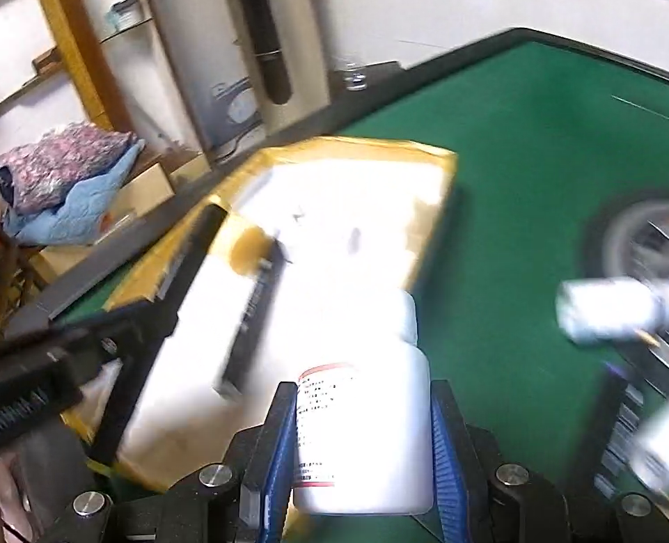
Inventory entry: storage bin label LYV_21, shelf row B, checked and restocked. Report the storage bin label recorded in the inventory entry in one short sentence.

The storage bin label is LYV_21.

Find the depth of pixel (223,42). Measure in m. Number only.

1.730

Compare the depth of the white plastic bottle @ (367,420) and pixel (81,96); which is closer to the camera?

white plastic bottle @ (367,420)

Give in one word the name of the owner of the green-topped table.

Unknown

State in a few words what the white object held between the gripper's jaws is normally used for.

Holding pills or other contents

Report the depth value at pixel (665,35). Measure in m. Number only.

0.771

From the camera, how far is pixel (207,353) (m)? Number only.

0.258

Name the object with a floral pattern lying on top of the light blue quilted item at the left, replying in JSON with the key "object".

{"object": "cushion"}

